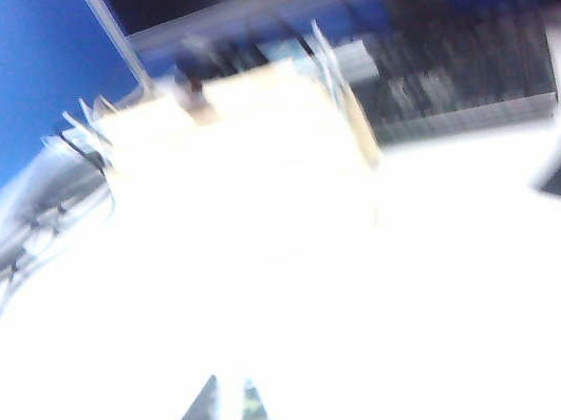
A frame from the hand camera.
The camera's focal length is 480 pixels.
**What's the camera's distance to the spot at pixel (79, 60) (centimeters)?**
75.4

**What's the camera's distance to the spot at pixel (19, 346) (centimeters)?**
45.8

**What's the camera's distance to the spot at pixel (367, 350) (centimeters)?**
31.4

